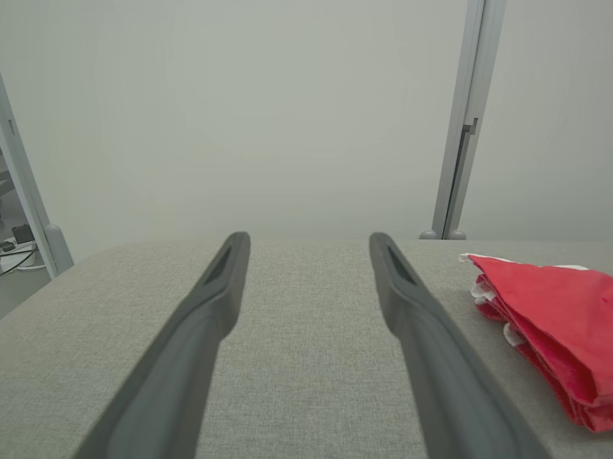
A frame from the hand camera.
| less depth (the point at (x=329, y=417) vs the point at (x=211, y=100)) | The point at (x=329, y=417). |
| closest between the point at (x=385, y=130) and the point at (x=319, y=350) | The point at (x=319, y=350). |
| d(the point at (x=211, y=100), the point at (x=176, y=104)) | 7.9 centimetres. |
